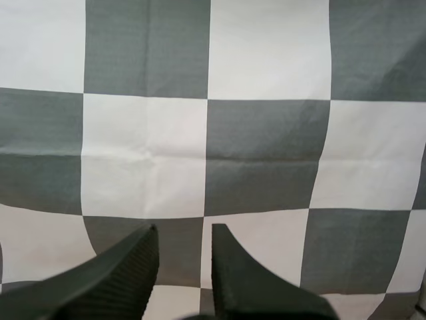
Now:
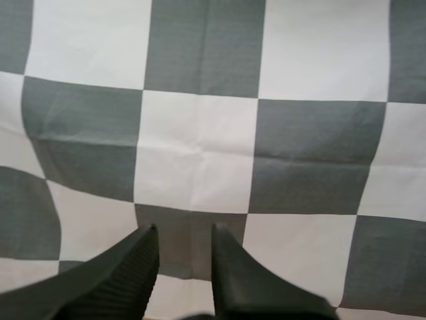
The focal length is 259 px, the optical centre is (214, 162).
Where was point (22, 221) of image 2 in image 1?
out of view
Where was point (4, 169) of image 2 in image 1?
out of view
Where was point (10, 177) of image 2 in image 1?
out of view
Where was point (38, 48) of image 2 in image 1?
out of view
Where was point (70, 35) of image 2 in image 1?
out of view
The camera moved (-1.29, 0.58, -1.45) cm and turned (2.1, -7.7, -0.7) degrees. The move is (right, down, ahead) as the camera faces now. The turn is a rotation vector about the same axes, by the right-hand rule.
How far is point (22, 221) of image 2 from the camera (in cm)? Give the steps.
In image 1: out of view, so can't triangulate
Depth by eye ≈ 39.3 cm
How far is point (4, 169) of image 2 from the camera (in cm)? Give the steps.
In image 1: out of view, so can't triangulate
Depth by eye ≈ 37.1 cm
